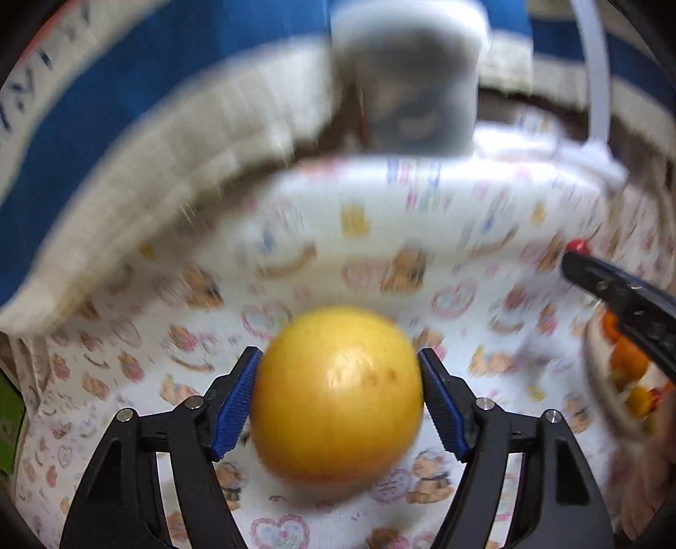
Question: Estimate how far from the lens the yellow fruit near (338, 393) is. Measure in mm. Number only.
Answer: 84

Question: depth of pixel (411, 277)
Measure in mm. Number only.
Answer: 139

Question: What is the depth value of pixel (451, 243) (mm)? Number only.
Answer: 128

